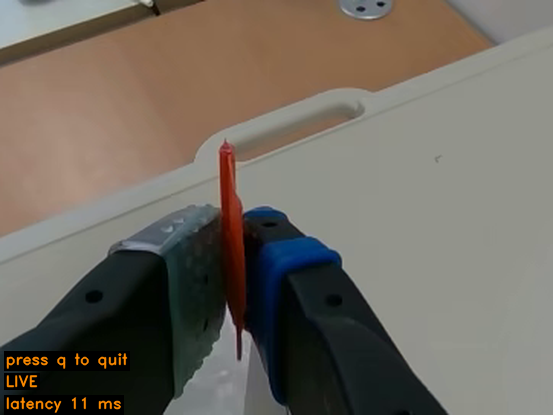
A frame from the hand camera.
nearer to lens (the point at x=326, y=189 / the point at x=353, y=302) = point at x=353, y=302
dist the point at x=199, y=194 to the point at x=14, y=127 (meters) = 0.456
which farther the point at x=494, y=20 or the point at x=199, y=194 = point at x=494, y=20
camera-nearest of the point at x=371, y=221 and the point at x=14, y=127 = point at x=371, y=221
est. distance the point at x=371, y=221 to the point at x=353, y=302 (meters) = 0.278
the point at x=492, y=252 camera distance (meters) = 0.347
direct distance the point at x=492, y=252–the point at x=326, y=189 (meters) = 0.108
